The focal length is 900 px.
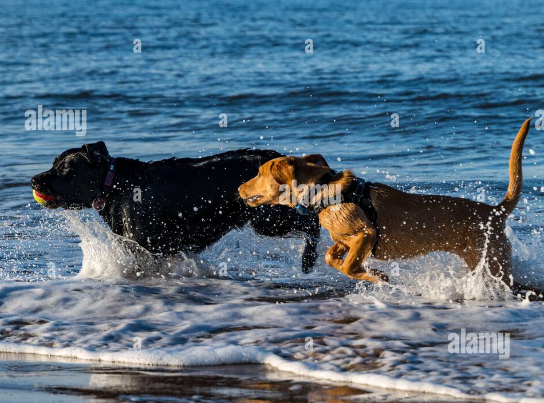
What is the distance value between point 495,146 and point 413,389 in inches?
307

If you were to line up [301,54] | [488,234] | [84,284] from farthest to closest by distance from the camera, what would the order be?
1. [301,54]
2. [84,284]
3. [488,234]

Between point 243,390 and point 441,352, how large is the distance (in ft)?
4.29

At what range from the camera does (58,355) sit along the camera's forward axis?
5650 mm

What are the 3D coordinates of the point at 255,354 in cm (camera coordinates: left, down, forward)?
(10, 93, 542)

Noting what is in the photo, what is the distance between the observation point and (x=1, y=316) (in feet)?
21.1

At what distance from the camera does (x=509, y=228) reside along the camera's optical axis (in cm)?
643

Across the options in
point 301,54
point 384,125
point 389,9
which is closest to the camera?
point 384,125

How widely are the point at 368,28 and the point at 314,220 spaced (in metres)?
23.5

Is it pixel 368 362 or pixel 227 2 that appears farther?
pixel 227 2

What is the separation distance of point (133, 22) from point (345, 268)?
31.9 meters

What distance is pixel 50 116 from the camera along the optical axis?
16.3 metres

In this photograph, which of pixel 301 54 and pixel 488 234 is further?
pixel 301 54

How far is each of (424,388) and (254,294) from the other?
2376mm

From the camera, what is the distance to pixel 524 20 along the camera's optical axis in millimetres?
31152

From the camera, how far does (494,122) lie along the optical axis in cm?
1369

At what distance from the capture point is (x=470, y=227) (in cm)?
609

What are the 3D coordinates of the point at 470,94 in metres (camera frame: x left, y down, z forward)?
(-3.49, -1.88, 15.66)

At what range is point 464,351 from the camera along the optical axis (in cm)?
543

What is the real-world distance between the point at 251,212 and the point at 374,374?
228 cm

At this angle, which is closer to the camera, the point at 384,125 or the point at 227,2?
the point at 384,125

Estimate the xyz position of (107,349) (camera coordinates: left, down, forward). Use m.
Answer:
(1.03, 0.93, 5.67)

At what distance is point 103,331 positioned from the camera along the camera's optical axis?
606 cm
